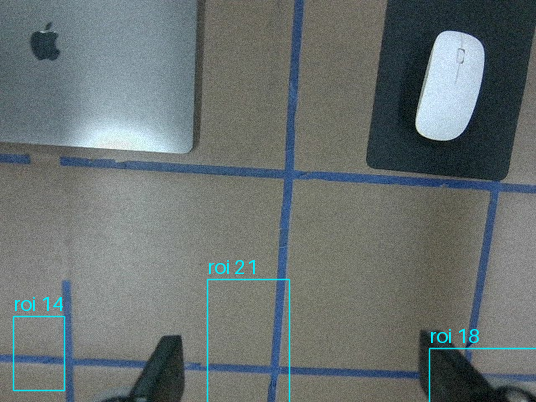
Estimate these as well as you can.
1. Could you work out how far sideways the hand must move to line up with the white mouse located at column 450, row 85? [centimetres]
right 17.3 cm
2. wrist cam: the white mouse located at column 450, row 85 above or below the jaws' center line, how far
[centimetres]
up 14.9 cm
